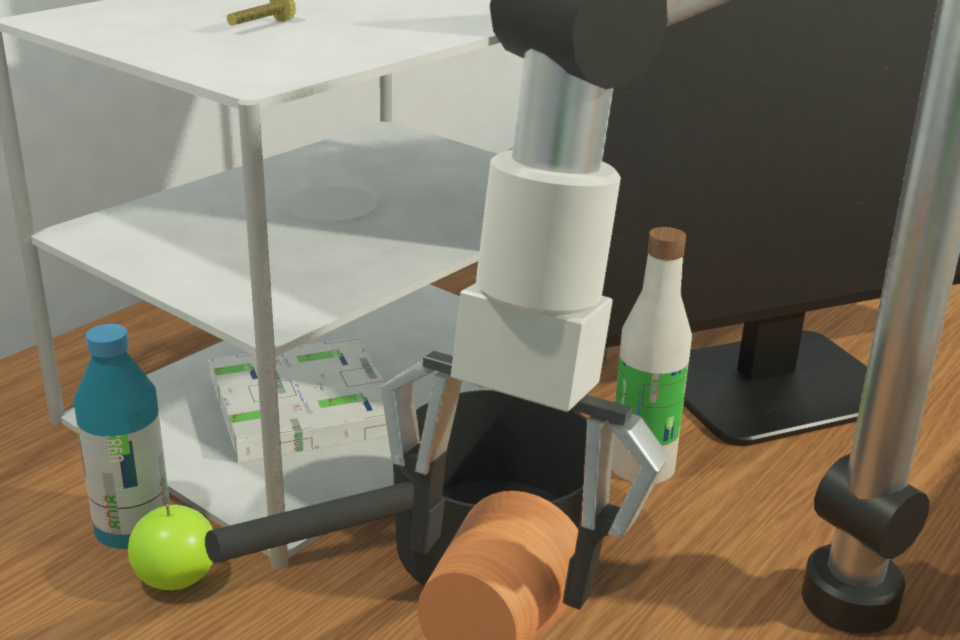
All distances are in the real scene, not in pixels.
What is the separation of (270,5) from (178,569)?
449mm

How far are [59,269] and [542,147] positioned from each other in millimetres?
916

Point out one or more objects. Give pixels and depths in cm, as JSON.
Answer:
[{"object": "box", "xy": [309, 397], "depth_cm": 109.6}, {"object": "bolt", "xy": [273, 8], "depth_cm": 93.0}]

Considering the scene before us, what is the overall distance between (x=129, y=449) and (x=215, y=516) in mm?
108

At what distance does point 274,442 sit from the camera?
86.6 centimetres

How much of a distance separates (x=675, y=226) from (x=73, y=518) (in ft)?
1.911

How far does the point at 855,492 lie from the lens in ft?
2.754

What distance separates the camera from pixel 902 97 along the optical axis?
108.3 cm

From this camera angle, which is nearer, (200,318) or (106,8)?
(200,318)

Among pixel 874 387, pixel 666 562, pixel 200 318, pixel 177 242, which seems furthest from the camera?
pixel 177 242

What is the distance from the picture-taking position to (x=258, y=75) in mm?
807

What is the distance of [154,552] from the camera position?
2.830 feet

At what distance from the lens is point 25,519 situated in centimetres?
96.9

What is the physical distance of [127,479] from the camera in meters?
0.908

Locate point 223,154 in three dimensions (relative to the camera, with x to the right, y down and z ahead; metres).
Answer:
(-0.319, -0.206, 1.438)

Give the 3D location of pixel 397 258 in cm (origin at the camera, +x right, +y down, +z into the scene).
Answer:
(-7.1, -5.3, 98.9)

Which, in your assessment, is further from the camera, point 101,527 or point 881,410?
point 101,527

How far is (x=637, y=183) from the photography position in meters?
1.011
